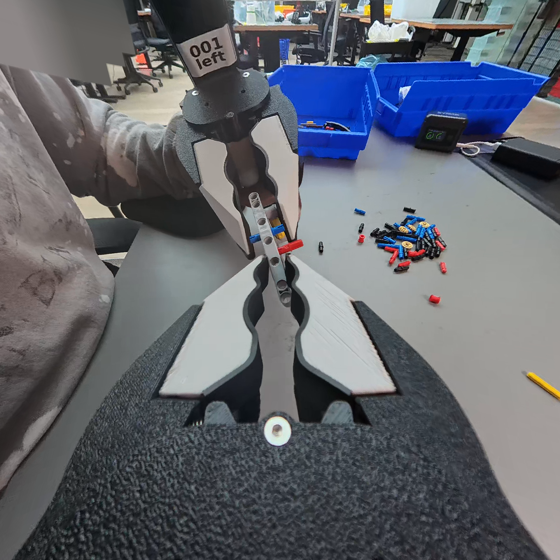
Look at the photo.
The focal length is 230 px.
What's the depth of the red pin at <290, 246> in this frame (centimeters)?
roughly 14.7 cm
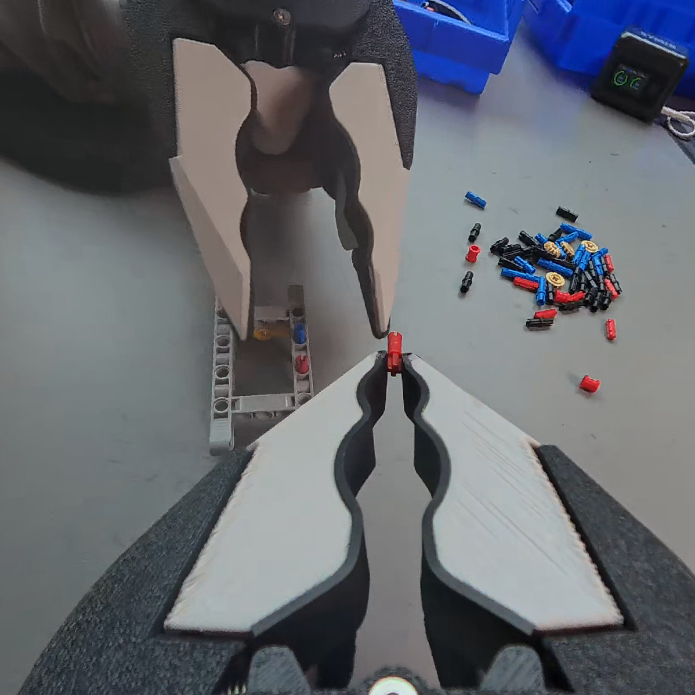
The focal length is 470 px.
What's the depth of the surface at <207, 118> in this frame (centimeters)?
roughly 17.7 cm
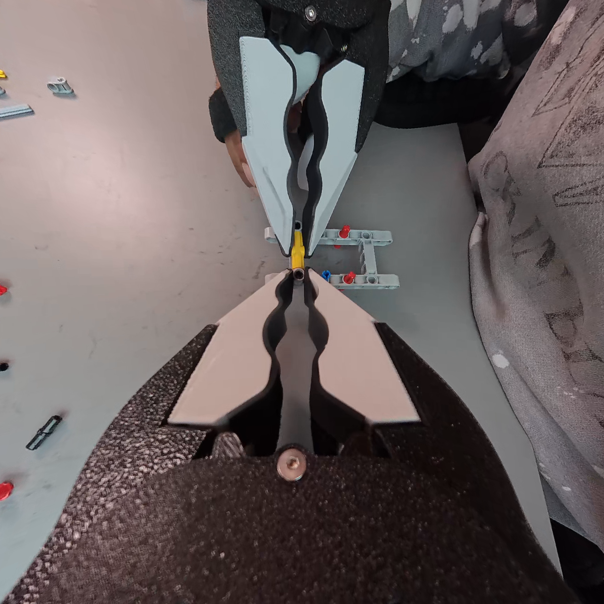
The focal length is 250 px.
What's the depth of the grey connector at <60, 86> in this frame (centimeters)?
roughly 20.8 cm
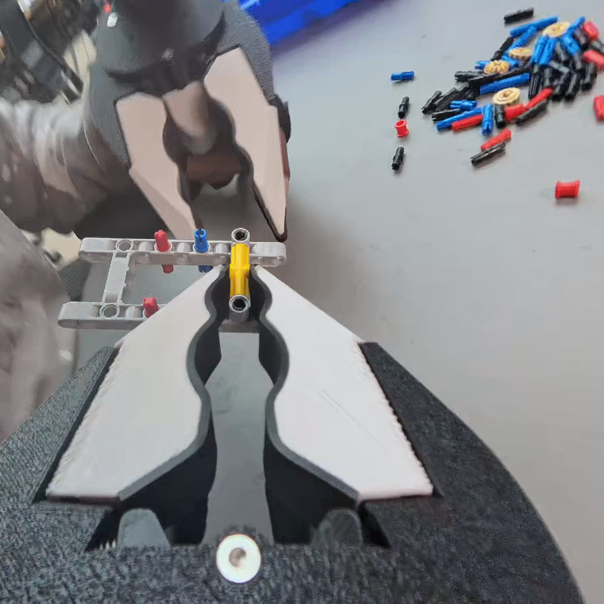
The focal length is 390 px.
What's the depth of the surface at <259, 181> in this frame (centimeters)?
roughly 18.1 cm
